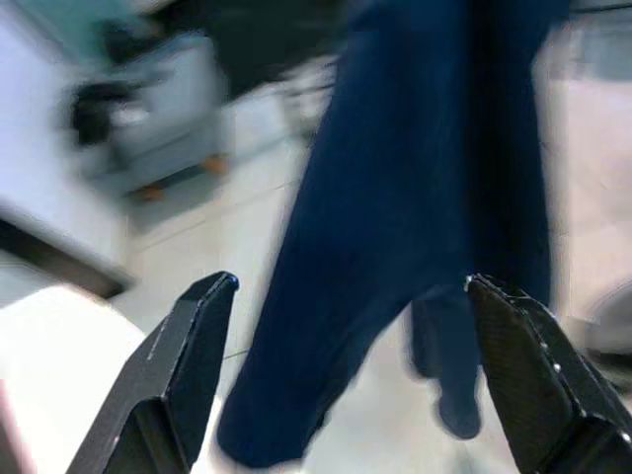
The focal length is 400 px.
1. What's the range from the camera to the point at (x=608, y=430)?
0.062m.
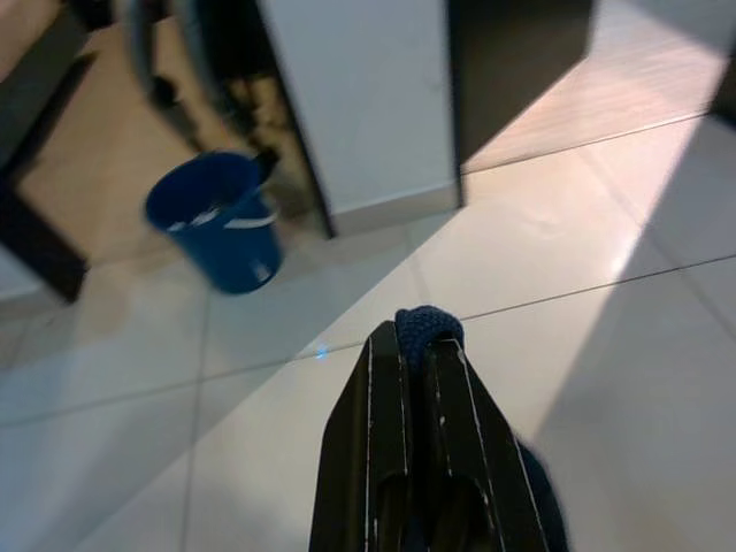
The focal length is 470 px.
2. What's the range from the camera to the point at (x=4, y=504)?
0.901m.
